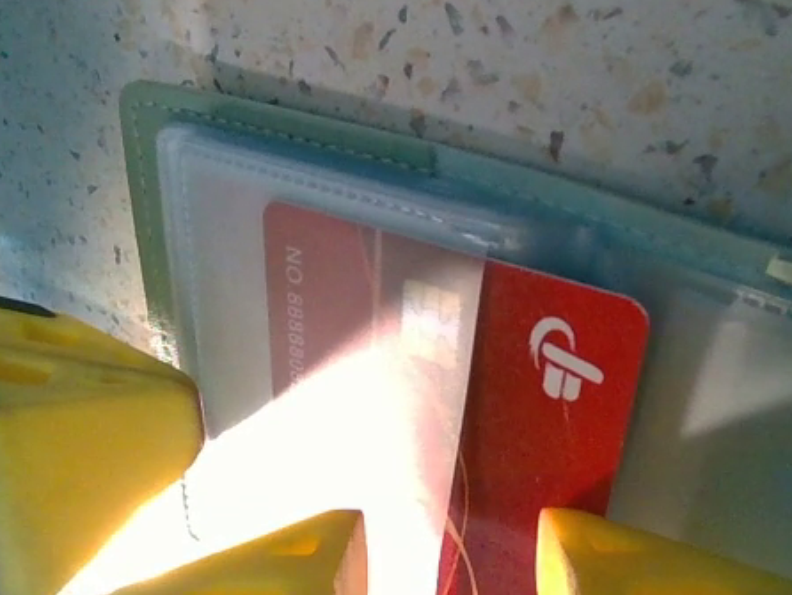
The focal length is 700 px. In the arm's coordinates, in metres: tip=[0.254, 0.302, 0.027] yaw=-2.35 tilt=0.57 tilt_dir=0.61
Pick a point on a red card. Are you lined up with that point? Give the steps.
Red card: pixel (567, 372)
Spot straight below the gripper: (474, 518)
Gap right in the image ≈ 0.013 m
Gap up in the image ≈ 0.027 m
Image right, in the arm's axes = (cos(yaw), sin(yaw)) = (cos(-2.35), sin(-2.35)) = (-0.703, -0.711)
Image up, in the arm's axes = (-sin(yaw), cos(yaw)) = (0.711, -0.703)
Move = gap right × image right + gap up × image up = 0.013 × (-0.703, -0.711) + 0.027 × (0.711, -0.703) = (0.010, -0.028) m
New position = tip + move = (0.254, 0.302) + (0.010, -0.028) = (0.264, 0.274) m
Length of the move = √(0.010² + (-0.028)²) = 0.030 m
Lined up (within 0.02 m)? 0.030 ≥ 0.02, so no
